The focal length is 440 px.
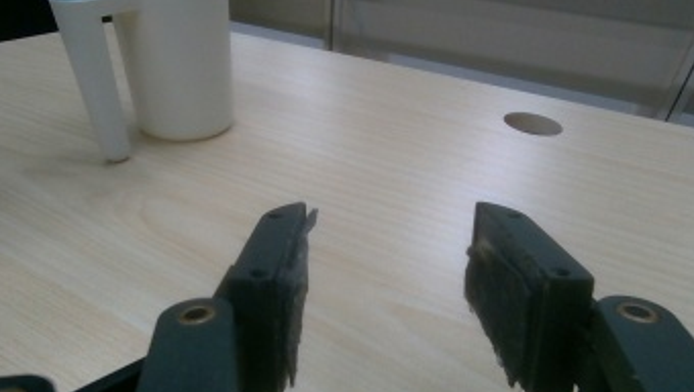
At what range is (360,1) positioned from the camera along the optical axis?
1544mm

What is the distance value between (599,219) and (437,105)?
184mm

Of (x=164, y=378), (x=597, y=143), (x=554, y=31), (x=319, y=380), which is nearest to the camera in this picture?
(x=164, y=378)

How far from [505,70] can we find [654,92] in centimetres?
42.1

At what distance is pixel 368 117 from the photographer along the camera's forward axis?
369 millimetres

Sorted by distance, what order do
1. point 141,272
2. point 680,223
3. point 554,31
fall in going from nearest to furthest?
point 141,272 < point 680,223 < point 554,31

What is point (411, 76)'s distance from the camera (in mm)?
464

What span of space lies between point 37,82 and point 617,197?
1.537 feet

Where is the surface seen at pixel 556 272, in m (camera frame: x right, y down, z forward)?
(0.035, 0.013, 0.073)

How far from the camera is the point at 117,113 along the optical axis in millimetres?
273

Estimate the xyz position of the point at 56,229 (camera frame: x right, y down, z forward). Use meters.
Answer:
(-0.149, 0.017, 0.227)

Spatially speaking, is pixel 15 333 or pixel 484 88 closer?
pixel 15 333

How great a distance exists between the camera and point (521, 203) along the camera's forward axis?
27.2 cm

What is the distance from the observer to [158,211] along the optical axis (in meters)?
0.244

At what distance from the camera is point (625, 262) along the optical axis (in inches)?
8.96

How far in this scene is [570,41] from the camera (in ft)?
4.264

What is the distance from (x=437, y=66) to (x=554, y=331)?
5.105 feet

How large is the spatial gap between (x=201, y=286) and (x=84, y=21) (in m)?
0.155

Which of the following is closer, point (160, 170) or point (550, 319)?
point (550, 319)

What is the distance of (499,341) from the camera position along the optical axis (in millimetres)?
88

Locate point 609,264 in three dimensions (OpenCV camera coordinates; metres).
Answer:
(0.136, 0.035, 0.226)

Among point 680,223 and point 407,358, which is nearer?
point 407,358
